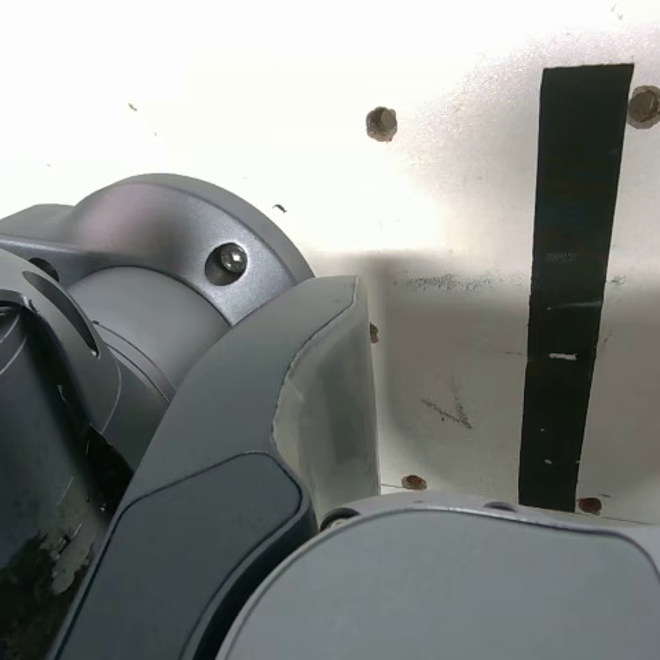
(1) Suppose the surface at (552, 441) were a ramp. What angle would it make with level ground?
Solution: 0°
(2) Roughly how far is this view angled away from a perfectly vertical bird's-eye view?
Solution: 37°
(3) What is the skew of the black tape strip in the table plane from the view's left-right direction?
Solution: 82°
